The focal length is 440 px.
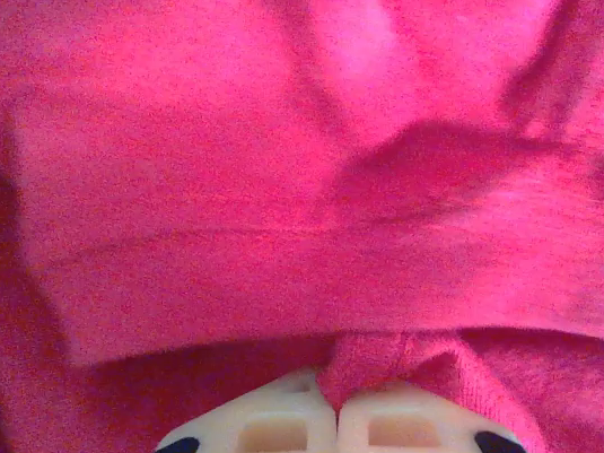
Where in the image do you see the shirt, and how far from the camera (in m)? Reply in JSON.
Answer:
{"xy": [302, 179], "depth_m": 0.102}

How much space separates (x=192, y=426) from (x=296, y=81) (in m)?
0.076

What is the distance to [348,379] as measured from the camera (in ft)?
0.248

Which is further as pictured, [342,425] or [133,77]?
[133,77]

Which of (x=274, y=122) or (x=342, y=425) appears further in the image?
(x=274, y=122)

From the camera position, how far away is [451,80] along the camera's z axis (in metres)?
0.106

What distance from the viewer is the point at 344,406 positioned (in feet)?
0.234

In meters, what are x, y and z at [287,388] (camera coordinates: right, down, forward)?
(-0.003, 0.029, 0.079)

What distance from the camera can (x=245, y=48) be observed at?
0.105 meters

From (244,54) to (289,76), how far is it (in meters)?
0.012

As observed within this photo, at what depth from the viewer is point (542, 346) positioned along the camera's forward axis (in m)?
0.094

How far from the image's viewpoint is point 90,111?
10.3cm

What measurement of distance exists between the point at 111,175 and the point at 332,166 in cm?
5.0

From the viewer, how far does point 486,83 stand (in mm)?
105

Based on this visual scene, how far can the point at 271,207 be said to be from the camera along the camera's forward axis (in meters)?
0.100

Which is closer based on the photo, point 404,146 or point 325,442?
point 325,442

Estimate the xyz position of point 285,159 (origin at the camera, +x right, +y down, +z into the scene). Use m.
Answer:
(-0.004, -0.015, 0.102)
